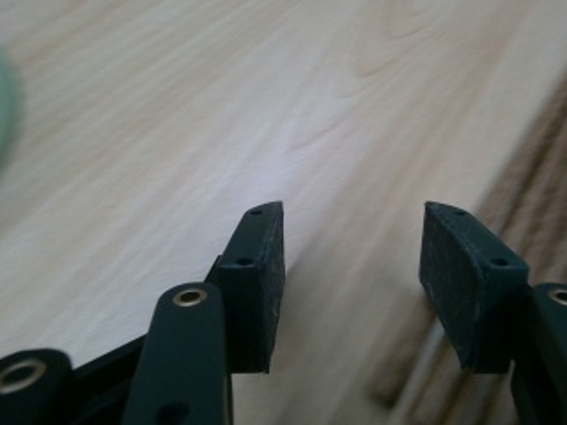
- farther object (the surface at x=9, y=52 | the surface at x=509, y=234): surface at x=9, y=52
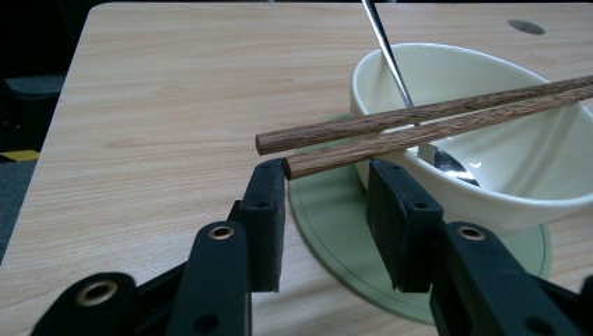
- farther object (the surface at x=73, y=209 | the surface at x=424, y=39): surface at x=424, y=39
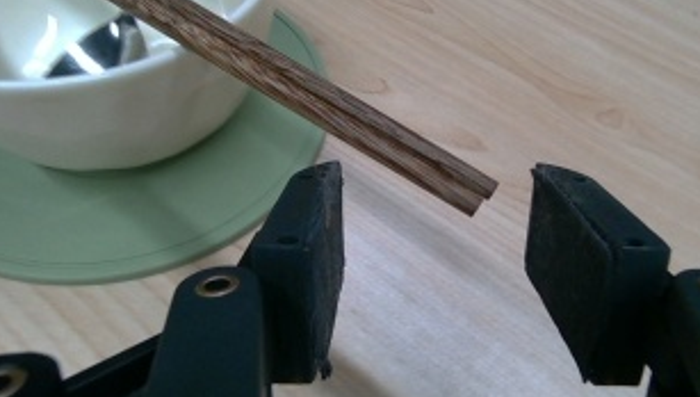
- farther object (the surface at x=174, y=112 | the surface at x=85, y=78): surface at x=174, y=112
